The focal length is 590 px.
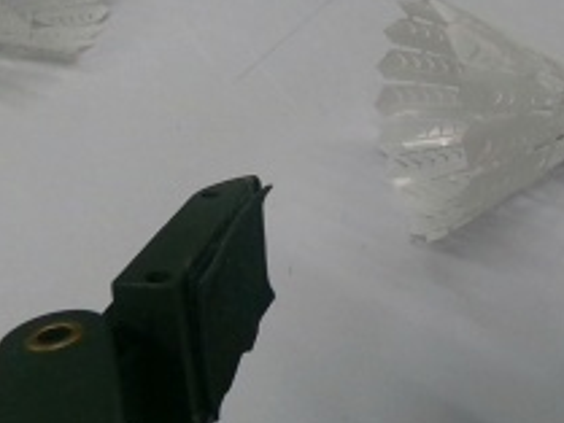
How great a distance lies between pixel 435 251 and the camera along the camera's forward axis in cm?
15.7

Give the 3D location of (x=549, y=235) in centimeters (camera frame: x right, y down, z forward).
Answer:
(7.4, 0.7, 15.2)

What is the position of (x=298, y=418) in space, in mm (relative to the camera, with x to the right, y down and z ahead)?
(4, 47, 135)

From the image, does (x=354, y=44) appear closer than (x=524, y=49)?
No

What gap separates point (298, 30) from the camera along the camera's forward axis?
24.9 cm

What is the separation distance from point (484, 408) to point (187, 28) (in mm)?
206

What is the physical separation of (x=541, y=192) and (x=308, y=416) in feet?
0.30

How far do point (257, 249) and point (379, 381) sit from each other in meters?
0.06

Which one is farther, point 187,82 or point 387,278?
point 187,82

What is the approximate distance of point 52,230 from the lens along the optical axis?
7.73 inches

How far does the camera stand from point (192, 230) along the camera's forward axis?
8.5cm

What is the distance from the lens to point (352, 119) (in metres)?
0.20

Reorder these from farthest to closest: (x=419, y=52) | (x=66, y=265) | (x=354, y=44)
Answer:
(x=354, y=44)
(x=66, y=265)
(x=419, y=52)

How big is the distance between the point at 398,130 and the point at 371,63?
46 mm

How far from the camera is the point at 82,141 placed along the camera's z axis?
0.737 ft

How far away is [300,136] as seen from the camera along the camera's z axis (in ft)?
0.66

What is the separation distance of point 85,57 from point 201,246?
21.0 cm

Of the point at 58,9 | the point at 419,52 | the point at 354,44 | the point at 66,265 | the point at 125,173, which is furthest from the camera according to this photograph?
the point at 58,9

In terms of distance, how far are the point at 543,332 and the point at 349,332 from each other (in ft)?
0.16

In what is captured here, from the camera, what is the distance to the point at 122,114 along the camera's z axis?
23.1 centimetres

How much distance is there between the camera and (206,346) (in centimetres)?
7.6

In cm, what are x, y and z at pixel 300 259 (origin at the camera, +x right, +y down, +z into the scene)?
(0.6, 1.4, 16.6)

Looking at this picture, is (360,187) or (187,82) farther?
(187,82)
